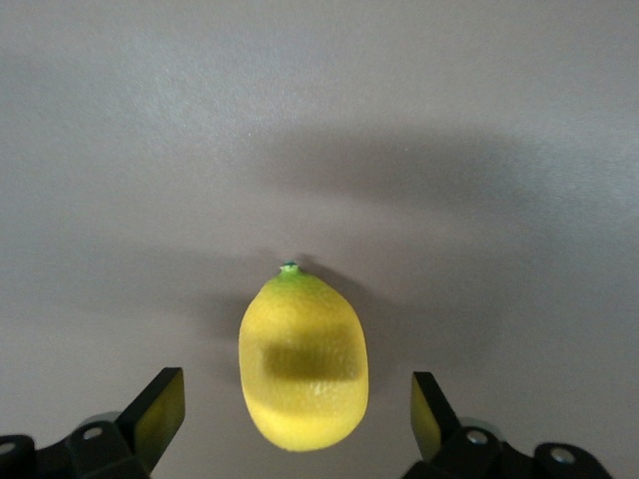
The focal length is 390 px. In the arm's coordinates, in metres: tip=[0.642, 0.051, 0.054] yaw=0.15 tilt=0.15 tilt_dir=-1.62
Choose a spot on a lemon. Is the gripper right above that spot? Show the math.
Lemon: at (304, 362)
Where the gripper would land: (298, 390)
Error right in the image ~ 0.003 m
Error up in the image ~ 0.013 m
Image right, in the arm's axes = (cos(yaw), sin(yaw)) = (cos(0.15), sin(0.15)) = (0.989, 0.149)
Image up, in the arm's axes = (-sin(yaw), cos(yaw)) = (-0.149, 0.989)
Move = error right * image right + error up * image up = 0.003 * (0.989, 0.149) + 0.013 * (-0.149, 0.989) = (0.001, 0.013) m
New position = tip + move = (0.642, 0.051) + (0.001, 0.013) = (0.643, 0.064) m
Length of the move = sqrt(0.001**2 + 0.013**2) = 0.013 m
Lined up (within 0.02 m)? 0.013 < 0.02, so yes
